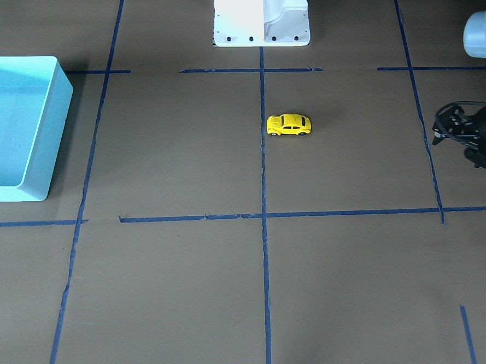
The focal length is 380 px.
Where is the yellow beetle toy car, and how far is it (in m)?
(282, 124), 0.896 m
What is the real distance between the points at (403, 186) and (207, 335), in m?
0.531
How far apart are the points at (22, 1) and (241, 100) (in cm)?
70.2
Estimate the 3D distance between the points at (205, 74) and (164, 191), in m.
0.330
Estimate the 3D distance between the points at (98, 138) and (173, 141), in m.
0.174
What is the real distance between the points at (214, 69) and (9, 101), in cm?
50.0
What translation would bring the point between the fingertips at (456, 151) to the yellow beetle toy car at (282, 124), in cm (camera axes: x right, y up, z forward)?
-33.9, 7.3, 16.8
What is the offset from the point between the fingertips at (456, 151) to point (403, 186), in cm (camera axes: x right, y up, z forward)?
-5.8, -7.3, 15.0
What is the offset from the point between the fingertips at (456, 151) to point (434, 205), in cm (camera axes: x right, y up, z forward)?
0.8, -11.6, 13.4
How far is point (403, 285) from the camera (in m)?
0.783
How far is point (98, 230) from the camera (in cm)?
80.6
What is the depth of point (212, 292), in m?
0.761
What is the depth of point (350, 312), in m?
0.757
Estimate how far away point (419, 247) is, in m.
0.817
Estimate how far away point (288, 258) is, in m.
0.801
